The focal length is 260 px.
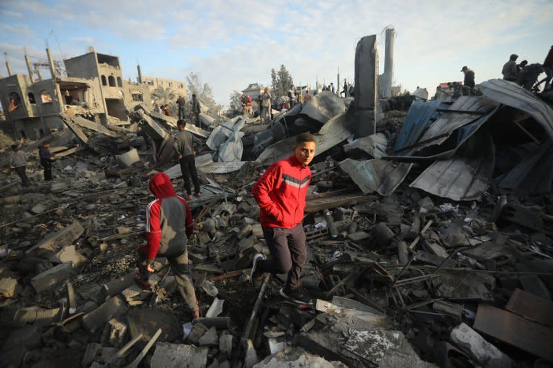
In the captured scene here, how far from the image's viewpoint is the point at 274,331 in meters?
2.76

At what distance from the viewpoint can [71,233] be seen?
5172mm

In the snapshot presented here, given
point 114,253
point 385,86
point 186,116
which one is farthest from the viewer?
point 186,116

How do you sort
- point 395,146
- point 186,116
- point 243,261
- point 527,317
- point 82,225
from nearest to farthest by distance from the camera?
point 527,317, point 243,261, point 82,225, point 395,146, point 186,116

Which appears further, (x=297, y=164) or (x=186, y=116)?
(x=186, y=116)

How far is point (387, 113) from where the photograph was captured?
10.9m

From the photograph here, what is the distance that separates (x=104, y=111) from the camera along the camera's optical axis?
3106cm

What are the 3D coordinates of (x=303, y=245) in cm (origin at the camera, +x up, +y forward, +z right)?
(-72, 297, 32)

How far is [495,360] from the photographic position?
229 cm

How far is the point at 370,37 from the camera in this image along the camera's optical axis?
7.53 meters

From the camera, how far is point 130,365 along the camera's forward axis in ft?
7.97

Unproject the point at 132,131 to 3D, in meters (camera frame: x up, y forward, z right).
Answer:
(3.17, 15.62, -8.75)

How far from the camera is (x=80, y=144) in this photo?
41.3 feet

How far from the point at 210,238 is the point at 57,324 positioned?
253cm

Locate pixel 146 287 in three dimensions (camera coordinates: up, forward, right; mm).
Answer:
(-1341, 3338, -1691)

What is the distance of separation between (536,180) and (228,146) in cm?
907

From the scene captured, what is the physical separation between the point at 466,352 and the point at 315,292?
156cm

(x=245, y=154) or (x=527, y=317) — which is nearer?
(x=527, y=317)

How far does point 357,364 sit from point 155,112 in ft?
44.5

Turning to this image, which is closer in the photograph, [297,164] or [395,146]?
[297,164]

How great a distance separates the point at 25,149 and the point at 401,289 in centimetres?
1983

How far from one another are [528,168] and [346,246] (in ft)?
15.2

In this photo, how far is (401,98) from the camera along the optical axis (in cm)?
1250
